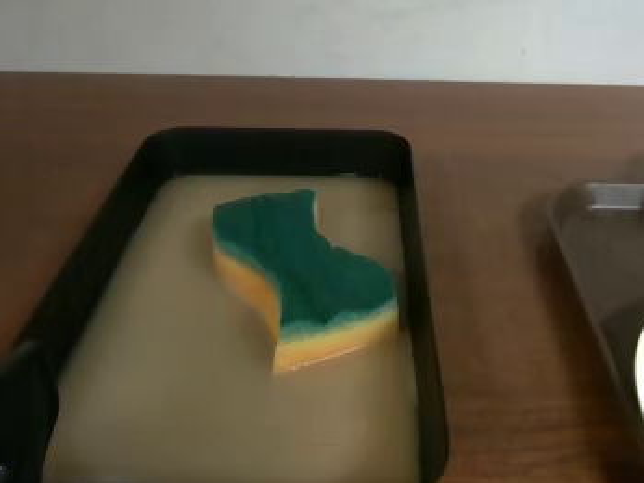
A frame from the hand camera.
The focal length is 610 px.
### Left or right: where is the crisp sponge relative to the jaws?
left

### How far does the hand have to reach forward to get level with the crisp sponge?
7.0 inches

